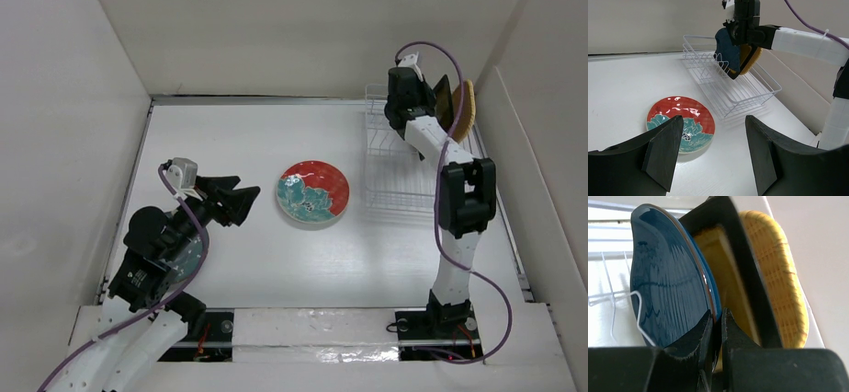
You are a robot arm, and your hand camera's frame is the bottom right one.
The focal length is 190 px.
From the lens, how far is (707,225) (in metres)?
0.196

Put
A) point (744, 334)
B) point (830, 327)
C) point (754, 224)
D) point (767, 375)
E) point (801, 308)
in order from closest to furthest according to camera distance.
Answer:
point (767, 375), point (744, 334), point (801, 308), point (754, 224), point (830, 327)

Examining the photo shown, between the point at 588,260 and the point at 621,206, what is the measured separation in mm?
119

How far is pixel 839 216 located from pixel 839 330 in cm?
20.0

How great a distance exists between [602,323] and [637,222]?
0.581 ft

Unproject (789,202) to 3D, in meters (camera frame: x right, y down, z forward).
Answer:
(0.133, -0.169, 0.340)

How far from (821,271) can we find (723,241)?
0.234 metres

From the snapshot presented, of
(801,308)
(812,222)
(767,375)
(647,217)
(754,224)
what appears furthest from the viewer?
(812,222)

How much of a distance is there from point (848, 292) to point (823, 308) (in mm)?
54

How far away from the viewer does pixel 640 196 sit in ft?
1.153

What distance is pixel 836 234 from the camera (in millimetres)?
299

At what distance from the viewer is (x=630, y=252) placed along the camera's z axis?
1.074 feet

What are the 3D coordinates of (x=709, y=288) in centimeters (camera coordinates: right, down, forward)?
(-0.6, -0.4, 12.7)

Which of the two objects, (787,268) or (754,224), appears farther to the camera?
(754,224)

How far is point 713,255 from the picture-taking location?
0.684 feet

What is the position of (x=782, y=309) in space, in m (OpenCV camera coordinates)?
(0.075, 0.018, 0.219)

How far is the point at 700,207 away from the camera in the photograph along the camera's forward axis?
0.194 m

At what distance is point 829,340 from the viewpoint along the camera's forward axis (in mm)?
363

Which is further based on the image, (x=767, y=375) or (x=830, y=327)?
(x=830, y=327)

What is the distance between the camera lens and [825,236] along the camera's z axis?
0.313 meters

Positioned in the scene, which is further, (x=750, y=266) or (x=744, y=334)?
(x=750, y=266)

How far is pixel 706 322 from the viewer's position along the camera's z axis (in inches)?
4.41

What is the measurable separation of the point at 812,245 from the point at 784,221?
72 millimetres
